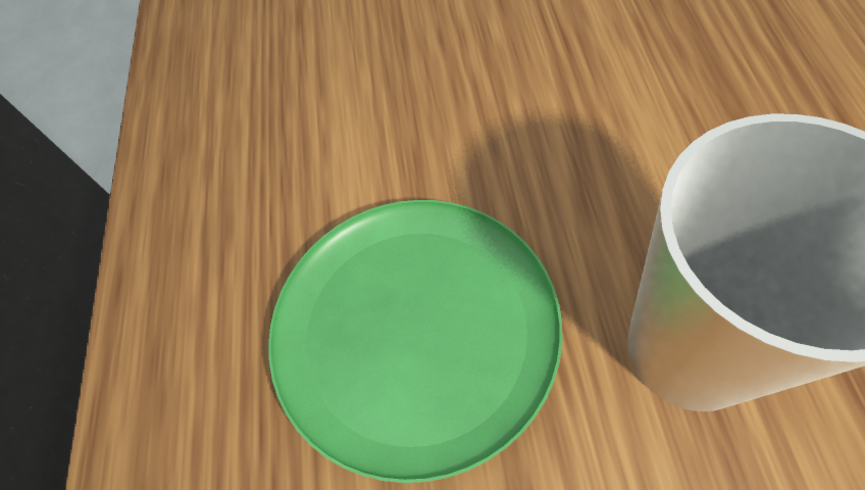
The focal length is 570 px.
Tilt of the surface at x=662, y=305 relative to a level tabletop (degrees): 84
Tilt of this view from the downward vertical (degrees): 29
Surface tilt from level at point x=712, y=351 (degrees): 84
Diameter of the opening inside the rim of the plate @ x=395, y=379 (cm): 13.6
